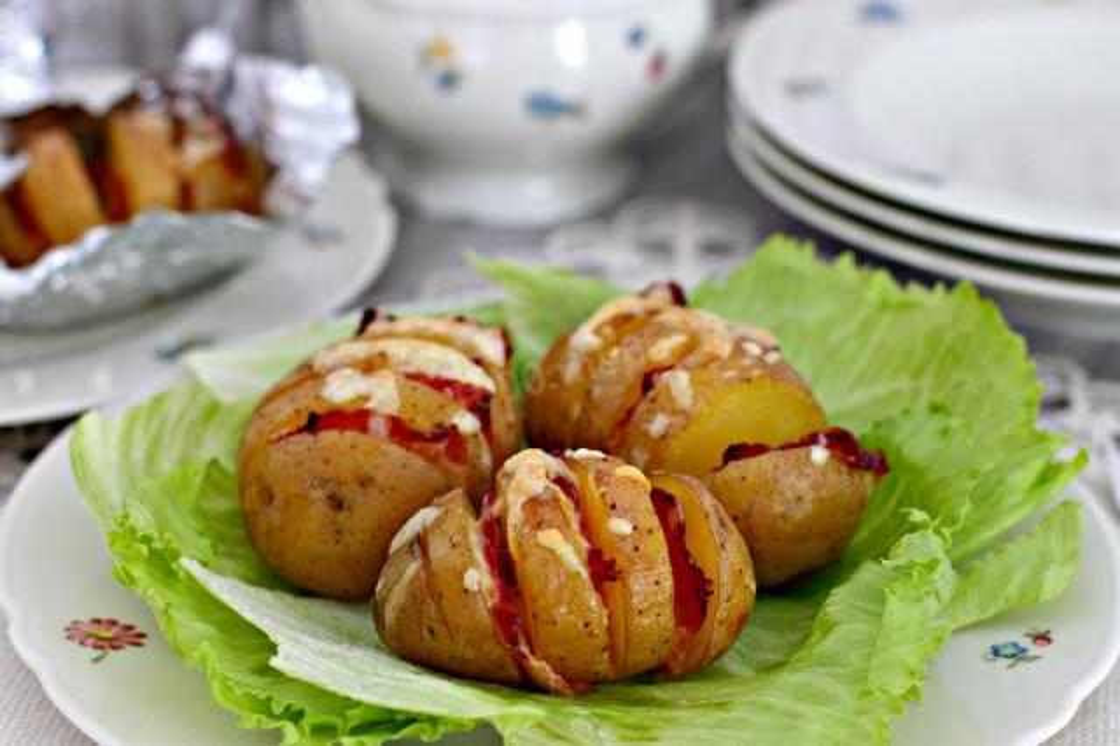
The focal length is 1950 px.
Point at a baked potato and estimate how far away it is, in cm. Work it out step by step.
Pixel: (567, 578)
Edge pixels: (375, 592), (749, 564)
Span in pixels = √((749 - 375)² + (592 - 564)²) = 375 px
Physical span ≈ 7.8 cm
Distance from the camera = focal length × physical span / span in pixels = 1950 × 7.8 / 375 = 40.6 cm
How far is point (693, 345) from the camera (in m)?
0.469
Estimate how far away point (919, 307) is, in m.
0.522
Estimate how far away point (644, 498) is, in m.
0.412
